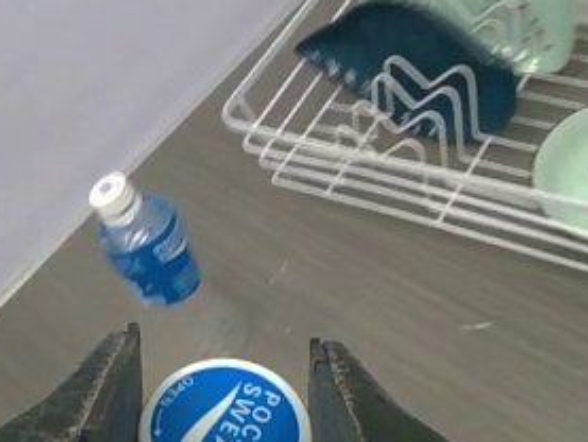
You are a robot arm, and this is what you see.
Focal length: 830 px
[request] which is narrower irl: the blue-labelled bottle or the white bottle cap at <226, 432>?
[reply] The white bottle cap
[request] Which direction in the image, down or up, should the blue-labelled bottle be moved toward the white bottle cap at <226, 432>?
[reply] Down
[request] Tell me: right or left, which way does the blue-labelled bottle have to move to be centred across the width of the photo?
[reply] Right
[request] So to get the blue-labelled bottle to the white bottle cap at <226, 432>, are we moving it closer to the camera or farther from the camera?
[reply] Closer
